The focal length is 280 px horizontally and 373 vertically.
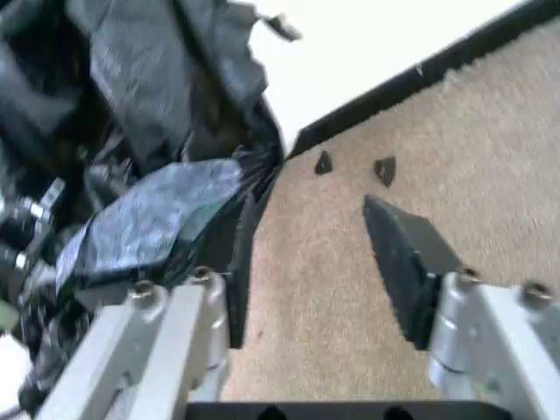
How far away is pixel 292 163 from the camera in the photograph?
69.5 cm

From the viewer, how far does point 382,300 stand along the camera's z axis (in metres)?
0.489
